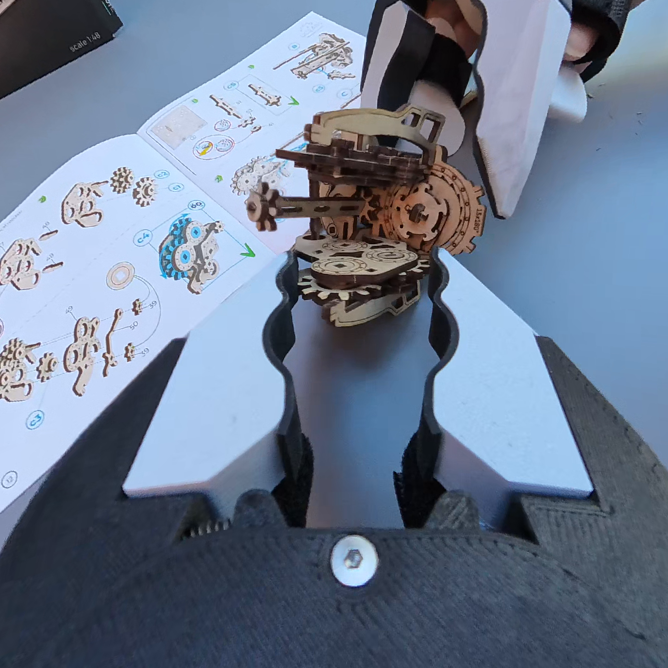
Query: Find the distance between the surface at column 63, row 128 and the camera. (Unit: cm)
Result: approximately 25.7 cm
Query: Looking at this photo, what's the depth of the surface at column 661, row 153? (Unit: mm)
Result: approximately 178 mm
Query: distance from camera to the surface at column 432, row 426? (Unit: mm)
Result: approximately 73 mm
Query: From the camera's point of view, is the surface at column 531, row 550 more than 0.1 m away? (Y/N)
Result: N
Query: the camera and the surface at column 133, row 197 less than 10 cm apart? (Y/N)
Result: N
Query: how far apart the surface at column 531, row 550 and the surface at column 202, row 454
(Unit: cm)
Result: approximately 5.3 cm
